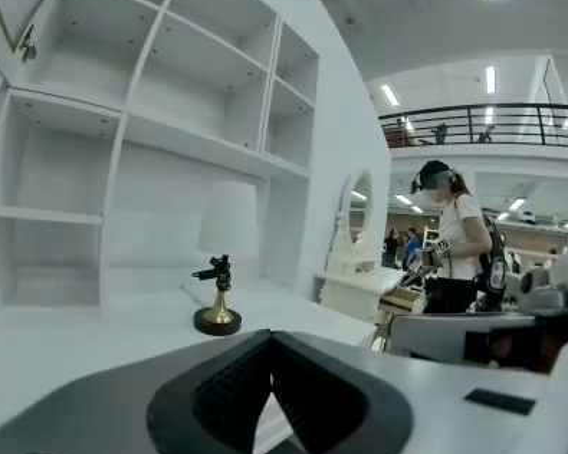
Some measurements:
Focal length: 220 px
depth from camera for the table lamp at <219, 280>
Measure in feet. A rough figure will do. 2 ft
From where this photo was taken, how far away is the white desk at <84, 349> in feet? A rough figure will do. 1 ft
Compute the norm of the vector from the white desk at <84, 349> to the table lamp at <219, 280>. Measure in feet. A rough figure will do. 1 ft
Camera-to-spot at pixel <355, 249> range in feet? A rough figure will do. 6 ft
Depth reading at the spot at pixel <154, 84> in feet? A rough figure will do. 2 ft
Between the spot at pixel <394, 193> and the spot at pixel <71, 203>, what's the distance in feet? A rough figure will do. 18 ft
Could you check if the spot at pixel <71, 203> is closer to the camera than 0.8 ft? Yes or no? no
